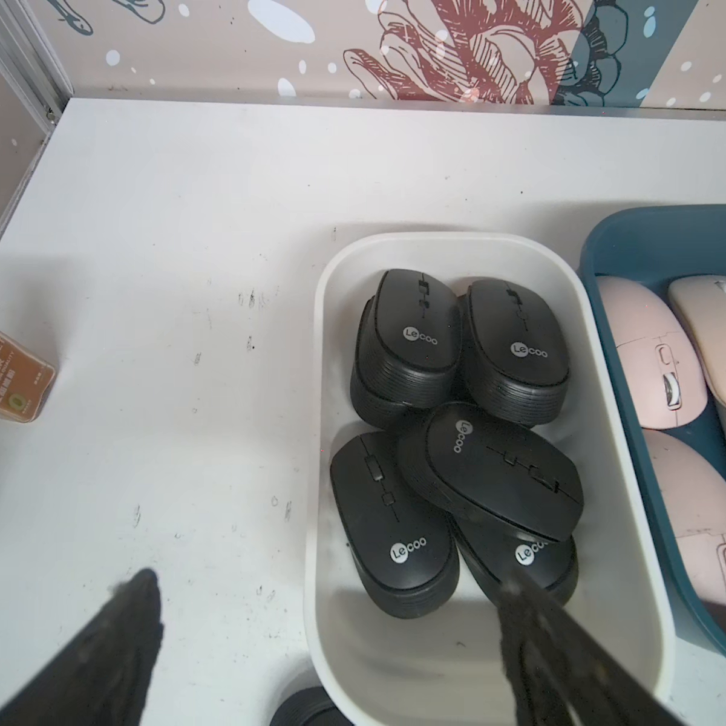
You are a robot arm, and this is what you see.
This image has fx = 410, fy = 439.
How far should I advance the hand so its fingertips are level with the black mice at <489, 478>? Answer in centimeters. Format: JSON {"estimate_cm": 10.0}
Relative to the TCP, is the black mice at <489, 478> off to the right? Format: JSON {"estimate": true}
